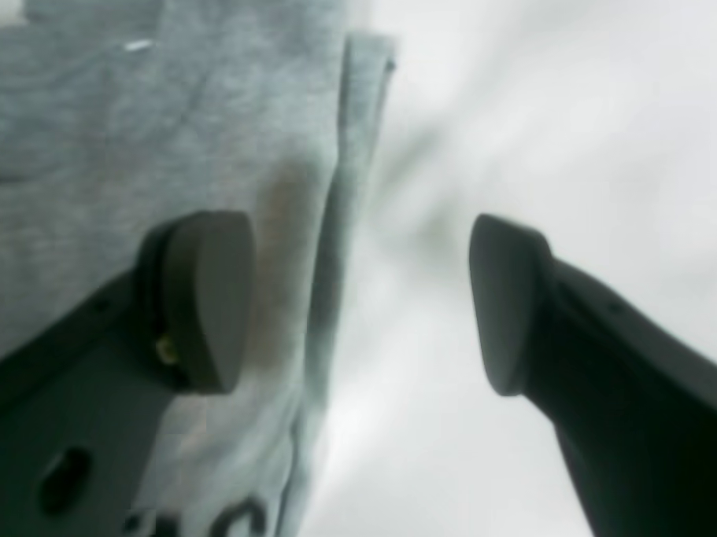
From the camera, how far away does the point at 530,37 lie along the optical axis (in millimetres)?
182

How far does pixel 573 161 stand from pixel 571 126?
15 mm

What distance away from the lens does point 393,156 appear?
188 mm

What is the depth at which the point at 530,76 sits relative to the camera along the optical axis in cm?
18.0

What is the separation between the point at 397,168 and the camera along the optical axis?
0.188m

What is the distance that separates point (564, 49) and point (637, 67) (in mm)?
30

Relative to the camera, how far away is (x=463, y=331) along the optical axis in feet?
0.611

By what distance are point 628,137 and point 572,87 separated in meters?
0.031

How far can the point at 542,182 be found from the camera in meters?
0.176

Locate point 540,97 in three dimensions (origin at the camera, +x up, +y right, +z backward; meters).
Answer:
(0.072, 0.076, -0.179)

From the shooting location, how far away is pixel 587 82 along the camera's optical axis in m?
0.177

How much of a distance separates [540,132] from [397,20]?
80 mm

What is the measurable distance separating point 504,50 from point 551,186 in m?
0.062

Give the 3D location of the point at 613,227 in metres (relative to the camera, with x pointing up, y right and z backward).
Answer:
(0.016, 0.101, -0.169)

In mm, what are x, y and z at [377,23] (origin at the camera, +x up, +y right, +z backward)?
(109, 8, -190)

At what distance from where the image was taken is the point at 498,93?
0.182 m

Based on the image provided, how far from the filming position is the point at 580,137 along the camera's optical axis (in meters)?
0.175
